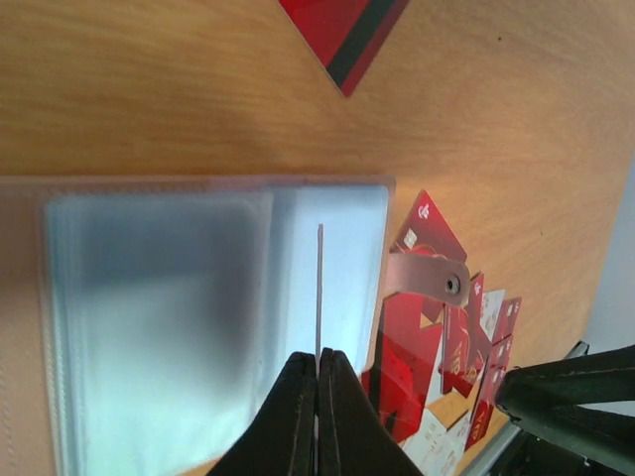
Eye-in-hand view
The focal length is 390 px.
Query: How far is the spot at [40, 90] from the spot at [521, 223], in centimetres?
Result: 34.1 cm
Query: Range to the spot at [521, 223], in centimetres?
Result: 33.0 cm
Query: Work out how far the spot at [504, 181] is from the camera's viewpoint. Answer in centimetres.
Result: 28.6 cm
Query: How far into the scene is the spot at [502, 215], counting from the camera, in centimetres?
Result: 29.8 cm
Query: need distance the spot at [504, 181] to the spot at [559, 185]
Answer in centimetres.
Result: 13.5 cm
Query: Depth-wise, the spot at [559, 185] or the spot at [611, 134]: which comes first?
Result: the spot at [559, 185]
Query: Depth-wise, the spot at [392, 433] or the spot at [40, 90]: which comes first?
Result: the spot at [40, 90]
